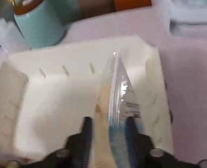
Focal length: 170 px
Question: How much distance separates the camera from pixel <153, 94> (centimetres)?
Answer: 28.2

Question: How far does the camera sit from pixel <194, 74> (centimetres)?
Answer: 30.6

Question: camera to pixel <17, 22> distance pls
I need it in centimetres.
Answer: 35.9

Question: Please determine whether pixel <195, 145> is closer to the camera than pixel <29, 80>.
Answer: Yes.

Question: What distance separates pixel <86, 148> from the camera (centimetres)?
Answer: 9.1

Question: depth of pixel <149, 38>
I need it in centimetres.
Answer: 37.8

